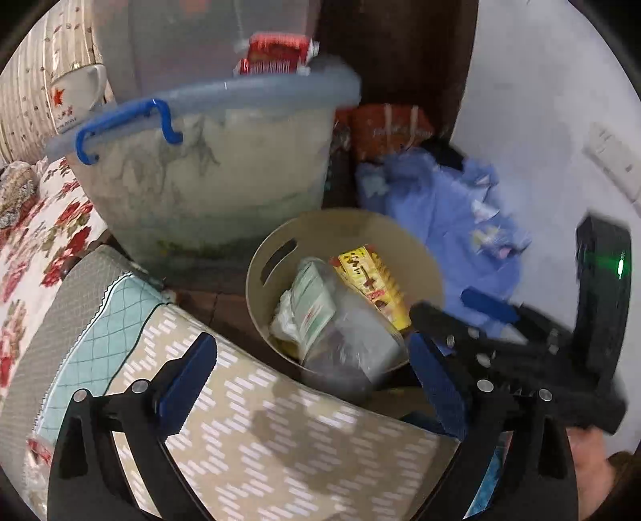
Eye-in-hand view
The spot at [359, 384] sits 18 centimetres from the camera.
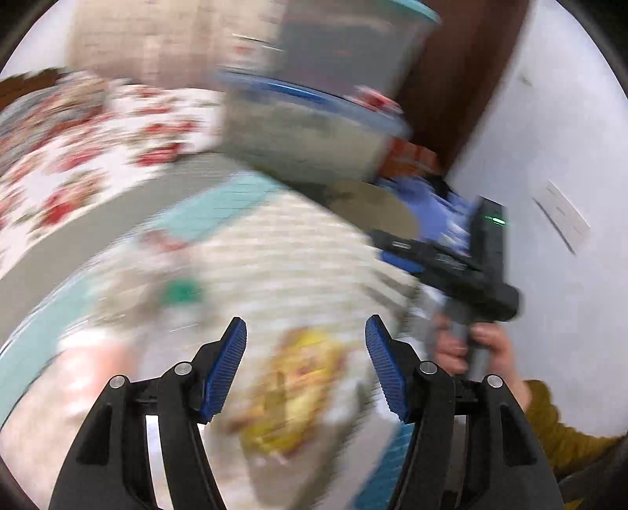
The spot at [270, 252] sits 32 centimetres from the camera.
